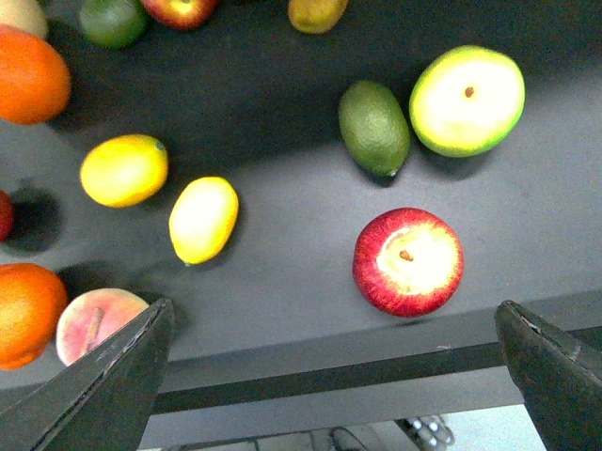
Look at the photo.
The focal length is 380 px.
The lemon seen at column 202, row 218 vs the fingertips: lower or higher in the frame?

In the frame, the lemon seen at column 202, row 218 appears higher than the fingertips.

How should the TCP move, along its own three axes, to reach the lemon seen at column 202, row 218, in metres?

The fingertips will meet the lemon seen at column 202, row 218 after a gripper-frame move of 0.094 metres left, 0.085 metres down and 0.212 metres forward.

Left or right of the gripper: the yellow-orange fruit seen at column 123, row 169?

From what I can see, left.

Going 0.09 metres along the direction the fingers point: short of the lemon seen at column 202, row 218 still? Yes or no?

yes

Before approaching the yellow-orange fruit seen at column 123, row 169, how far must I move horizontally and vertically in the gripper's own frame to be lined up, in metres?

It's 0.175 metres left and 0.056 metres down in the gripper's frame.

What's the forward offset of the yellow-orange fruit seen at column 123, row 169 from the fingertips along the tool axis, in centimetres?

It's 25.4 centimetres.

